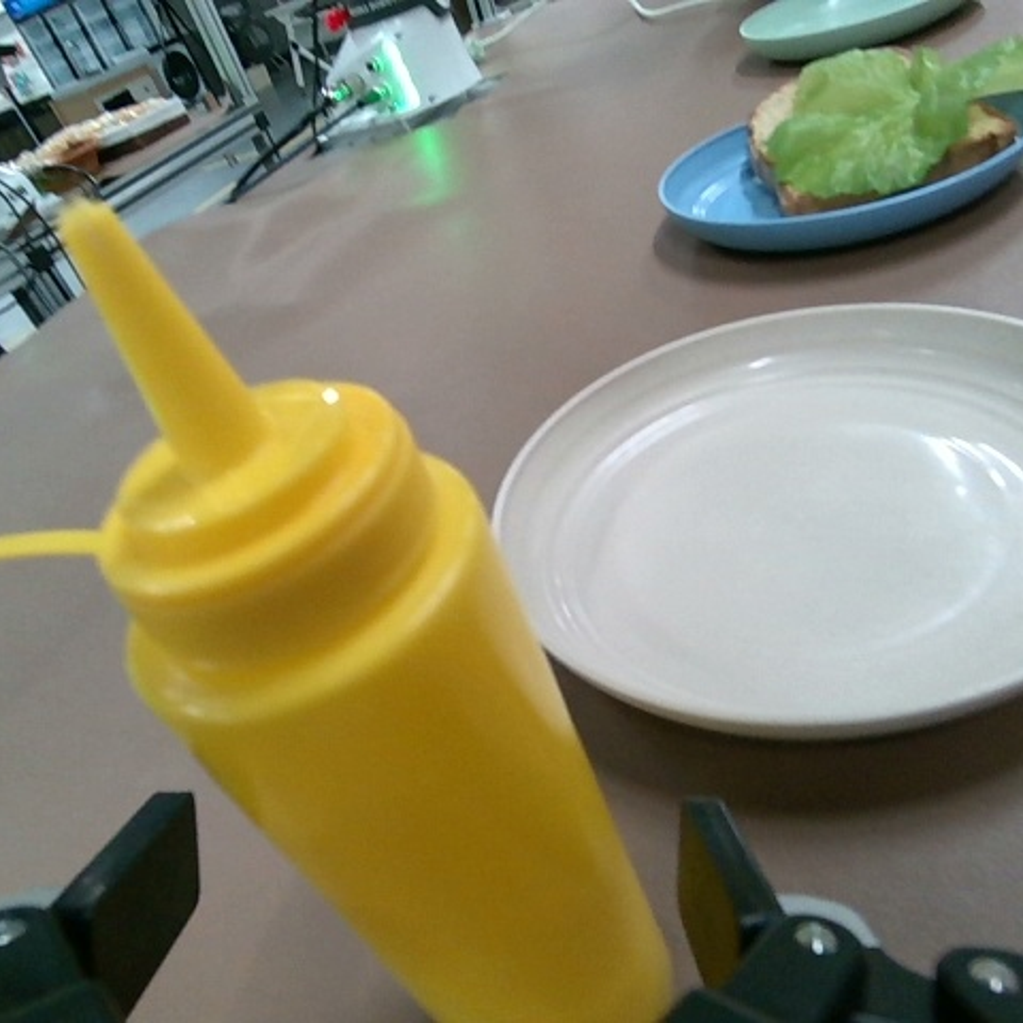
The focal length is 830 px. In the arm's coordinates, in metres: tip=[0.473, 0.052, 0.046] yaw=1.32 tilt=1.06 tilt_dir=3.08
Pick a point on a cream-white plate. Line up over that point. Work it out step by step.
Cream-white plate: at (842, 521)
Spot straight below the gripper: (532, 942)
Gap right in the image ≈ 0.111 m
Gap up in the image ≈ 0.114 m
Image right, in the arm's axes = (cos(yaw), sin(yaw)) = (cos(1.32), sin(1.32)) = (0.248, 0.969)
Image up, in the arm's axes = (-sin(yaw), cos(yaw)) = (-0.969, 0.248)
Move = gap right × image right + gap up × image up = 0.111 × (0.248, 0.969) + 0.114 × (-0.969, 0.248) = (-0.083, 0.136) m
Target = tip + move = (0.473, 0.052) + (-0.083, 0.136) = (0.390, 0.188) m
Length of the move = √((-0.083)² + 0.136²) = 0.159 m
Lined up already (within 0.02 m)? 0.159 ≥ 0.02, so no
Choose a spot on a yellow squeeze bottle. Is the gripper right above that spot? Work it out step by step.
Yellow squeeze bottle: at (335, 644)
Spot straight below the gripper: (532, 942)
Gap right in the image ≈ 0.020 m, after correcting for the viewing angle (in raw pixels, the point is left of the landing spot)
Gap up in the image ≈ -0.031 m, after correcting for the viewing angle (in raw pixels, the point is above the landing spot)
Image right, in the arm's axes = (cos(yaw), sin(yaw)) = (cos(1.32), sin(1.32)) = (0.248, 0.969)
Image up, in the arm's axes = (-sin(yaw), cos(yaw)) = (-0.969, 0.248)
Move = gap right × image right + gap up × image up = 0.020 × (0.248, 0.969) + (-0.031) × (-0.969, 0.248) = (0.035, 0.012) m
Target = tip + move = (0.473, 0.052) + (0.035, 0.012) = (0.508, 0.064) m
Length of the move = √(0.035² + 0.012²) = 0.037 m
Lined up (within 0.02 m)? 0.037 ≥ 0.02, so no
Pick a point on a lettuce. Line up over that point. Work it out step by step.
Lettuce: at (874, 118)
Spot straight below the gripper: (532, 942)
Gap right in the image ≈ 0.221 m
Gap up in the image ≈ 0.382 m
Image right, in the arm's axes = (cos(yaw), sin(yaw)) = (cos(1.32), sin(1.32)) = (0.248, 0.969)
Image up, in the arm's axes = (-sin(yaw), cos(yaw)) = (-0.969, 0.248)
Move = gap right × image right + gap up × image up = 0.221 × (0.248, 0.969) + 0.382 × (-0.969, 0.248) = (-0.315, 0.309) m
Target = tip + move = (0.473, 0.052) + (-0.315, 0.309) = (0.158, 0.361) m
Length of the move = √((-0.315)² + 0.309²) = 0.441 m
Lined up already (within 0.02 m)? 0.441 ≥ 0.02, so no
